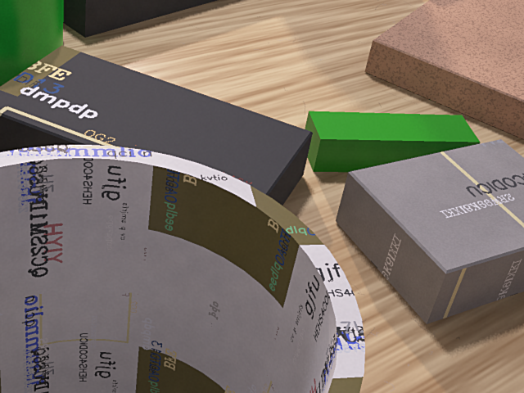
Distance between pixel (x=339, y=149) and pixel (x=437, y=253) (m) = 0.085
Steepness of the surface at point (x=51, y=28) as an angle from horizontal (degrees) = 90
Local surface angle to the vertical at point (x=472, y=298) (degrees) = 0
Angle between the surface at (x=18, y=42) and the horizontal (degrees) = 90
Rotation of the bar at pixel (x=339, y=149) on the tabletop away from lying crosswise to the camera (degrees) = 11
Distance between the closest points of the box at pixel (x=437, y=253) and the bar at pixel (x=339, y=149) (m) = 0.010
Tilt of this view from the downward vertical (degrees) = 53
